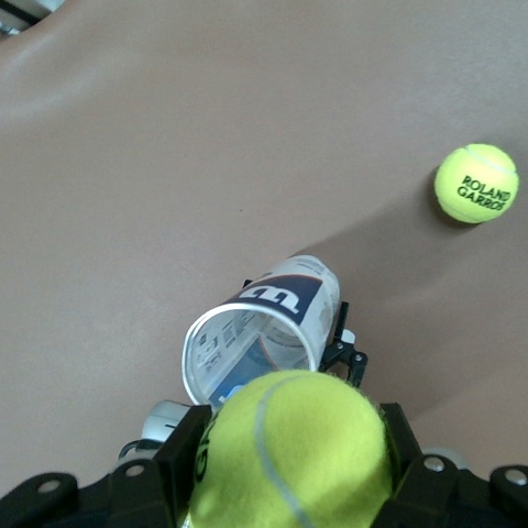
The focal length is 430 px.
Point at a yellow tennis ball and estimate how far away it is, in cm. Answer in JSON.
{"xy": [292, 451], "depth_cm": 10.4}
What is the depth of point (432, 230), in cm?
41.5
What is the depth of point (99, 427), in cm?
48.8
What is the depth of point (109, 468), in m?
0.495
